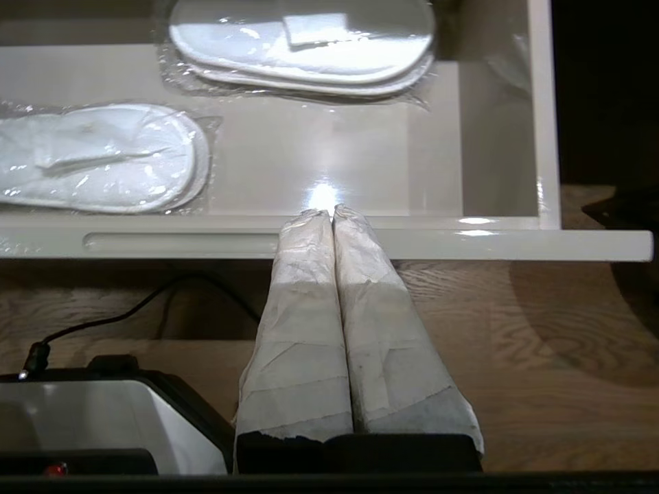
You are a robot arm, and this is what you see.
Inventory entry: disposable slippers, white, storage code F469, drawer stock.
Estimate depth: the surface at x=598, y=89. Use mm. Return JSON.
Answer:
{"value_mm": 924}
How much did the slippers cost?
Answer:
Can't tell from the photo.
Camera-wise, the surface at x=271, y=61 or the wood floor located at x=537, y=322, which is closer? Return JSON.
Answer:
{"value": "surface at x=271, y=61"}
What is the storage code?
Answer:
The storage code is F469.
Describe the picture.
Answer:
A gripper with two pale, wrapped fingers reaches toward an open white drawer holding white slippers in clear plastic, with a wood-grain surface below.
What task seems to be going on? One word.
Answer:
Organizing
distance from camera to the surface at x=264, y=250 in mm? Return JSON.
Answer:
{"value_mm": 279}
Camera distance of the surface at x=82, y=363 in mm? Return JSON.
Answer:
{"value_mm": 816}
